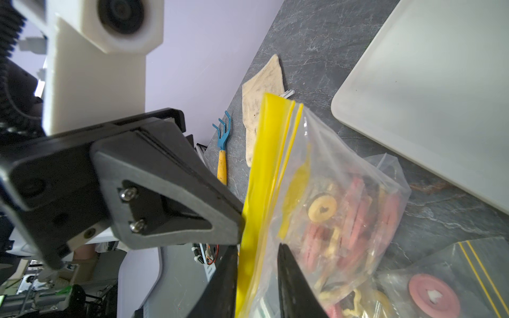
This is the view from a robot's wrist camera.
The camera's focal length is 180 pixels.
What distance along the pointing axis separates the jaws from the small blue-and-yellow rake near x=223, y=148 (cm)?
About 39.6cm, forward only.
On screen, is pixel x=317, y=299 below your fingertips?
Yes.
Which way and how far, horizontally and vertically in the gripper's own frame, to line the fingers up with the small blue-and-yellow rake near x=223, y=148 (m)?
Go 0.095m to the left and 0.123m down.
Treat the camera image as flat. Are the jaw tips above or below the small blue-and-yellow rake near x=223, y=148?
In the camera image, the jaw tips are below the small blue-and-yellow rake near x=223, y=148.
